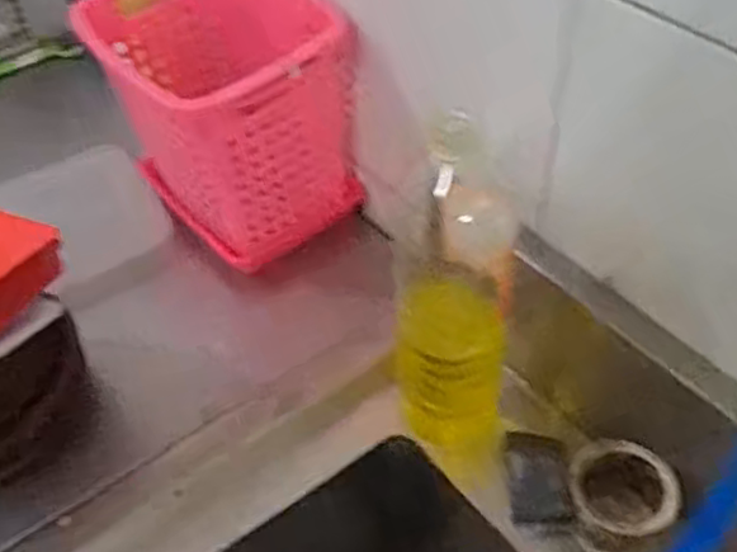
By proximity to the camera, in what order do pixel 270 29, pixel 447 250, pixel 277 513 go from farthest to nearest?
pixel 270 29 > pixel 277 513 > pixel 447 250

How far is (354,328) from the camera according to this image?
87.2cm

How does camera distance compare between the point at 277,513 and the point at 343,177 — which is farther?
the point at 343,177

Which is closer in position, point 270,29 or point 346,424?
point 346,424

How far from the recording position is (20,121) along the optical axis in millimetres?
1194

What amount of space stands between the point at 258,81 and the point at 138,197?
1.090 feet

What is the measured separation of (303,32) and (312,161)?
0.119 metres

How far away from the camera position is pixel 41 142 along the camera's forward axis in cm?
122.5

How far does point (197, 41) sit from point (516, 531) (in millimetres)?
571

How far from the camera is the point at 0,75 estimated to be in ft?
3.622

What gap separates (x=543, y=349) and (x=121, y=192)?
0.516 meters

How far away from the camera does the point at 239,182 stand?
75.5 cm

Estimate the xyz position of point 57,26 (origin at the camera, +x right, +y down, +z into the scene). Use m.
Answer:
(-0.449, -0.361, 1.159)

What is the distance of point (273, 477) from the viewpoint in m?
0.677

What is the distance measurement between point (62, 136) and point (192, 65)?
1.499ft

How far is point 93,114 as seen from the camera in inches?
46.83

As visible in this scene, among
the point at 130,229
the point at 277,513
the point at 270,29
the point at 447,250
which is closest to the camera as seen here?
the point at 447,250

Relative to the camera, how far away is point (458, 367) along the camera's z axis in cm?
60.2

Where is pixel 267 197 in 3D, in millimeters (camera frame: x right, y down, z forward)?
(-99, -76, 778)

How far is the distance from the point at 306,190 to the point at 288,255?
0.283 feet

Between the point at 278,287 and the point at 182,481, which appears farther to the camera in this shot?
the point at 278,287

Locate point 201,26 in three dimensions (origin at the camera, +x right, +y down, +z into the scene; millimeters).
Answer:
(-173, -257, 831)

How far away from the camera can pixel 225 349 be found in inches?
33.93
